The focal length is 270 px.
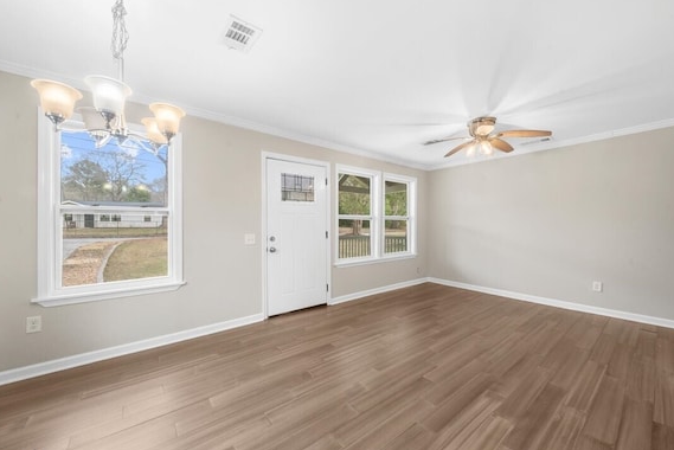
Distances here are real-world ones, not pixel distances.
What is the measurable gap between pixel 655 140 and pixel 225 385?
5.39 meters

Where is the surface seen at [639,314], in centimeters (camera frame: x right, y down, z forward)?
(384, 113, 319)

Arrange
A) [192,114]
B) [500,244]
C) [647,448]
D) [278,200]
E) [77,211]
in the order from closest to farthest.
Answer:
[647,448] → [77,211] → [192,114] → [278,200] → [500,244]

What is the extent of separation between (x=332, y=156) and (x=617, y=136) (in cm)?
386

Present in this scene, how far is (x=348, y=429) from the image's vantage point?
1624 mm

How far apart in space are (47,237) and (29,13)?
1.63 m

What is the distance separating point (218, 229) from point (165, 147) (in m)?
1.00

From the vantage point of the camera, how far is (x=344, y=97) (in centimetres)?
265

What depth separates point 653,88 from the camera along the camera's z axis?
230cm

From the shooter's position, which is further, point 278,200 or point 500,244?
point 500,244

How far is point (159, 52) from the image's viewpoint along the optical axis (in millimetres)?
2030

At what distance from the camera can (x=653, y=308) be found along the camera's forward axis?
10.2 ft

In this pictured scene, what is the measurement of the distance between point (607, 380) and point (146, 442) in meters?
3.30

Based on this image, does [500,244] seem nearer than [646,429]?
No

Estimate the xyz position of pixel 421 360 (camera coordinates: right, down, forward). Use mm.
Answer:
(781, 1244, 2394)

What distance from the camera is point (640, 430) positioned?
1533 mm

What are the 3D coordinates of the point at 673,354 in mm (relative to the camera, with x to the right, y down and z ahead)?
(3210, 1236, 2376)

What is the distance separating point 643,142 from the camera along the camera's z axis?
3.17 metres

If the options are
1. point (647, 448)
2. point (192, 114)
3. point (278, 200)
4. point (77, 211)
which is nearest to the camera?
point (647, 448)

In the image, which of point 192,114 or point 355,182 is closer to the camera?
point 192,114

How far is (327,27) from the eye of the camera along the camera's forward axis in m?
1.71

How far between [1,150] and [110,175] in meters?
0.65

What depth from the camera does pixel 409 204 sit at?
18.0 ft
